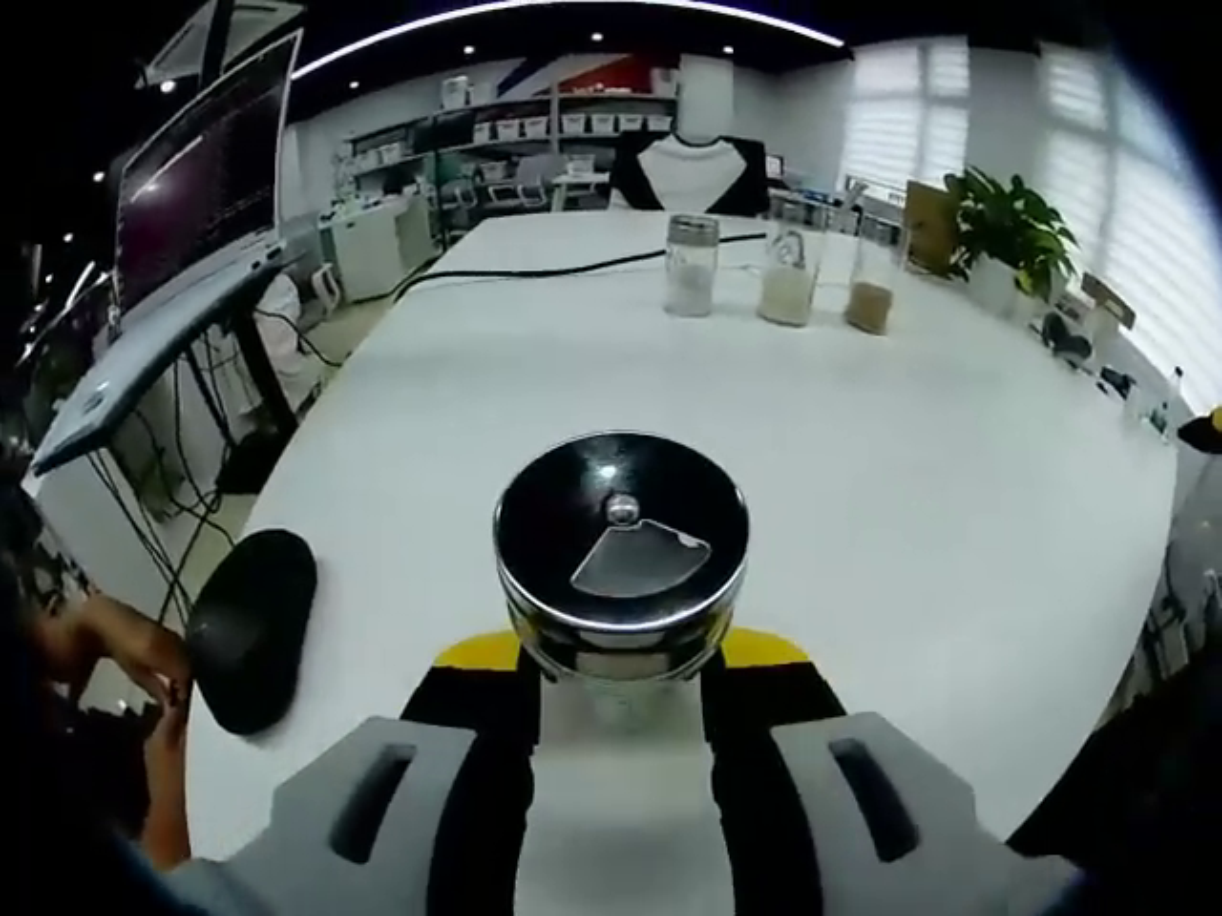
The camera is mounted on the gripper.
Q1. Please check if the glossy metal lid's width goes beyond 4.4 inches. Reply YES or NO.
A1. NO

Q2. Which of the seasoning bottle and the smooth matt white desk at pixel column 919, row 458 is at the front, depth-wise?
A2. the seasoning bottle

